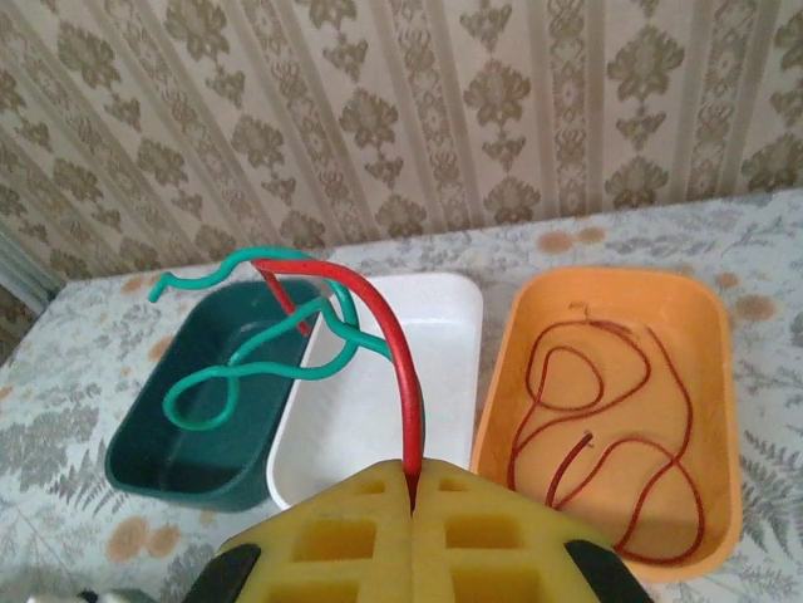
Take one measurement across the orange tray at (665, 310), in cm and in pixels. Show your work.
Actual span ≈ 16.7 cm
Edge pixels: (479, 424), (735, 424)
Span in the image = 735 - 479 = 256 px
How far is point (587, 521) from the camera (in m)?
0.357
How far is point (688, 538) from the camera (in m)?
0.332
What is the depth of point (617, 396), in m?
0.414
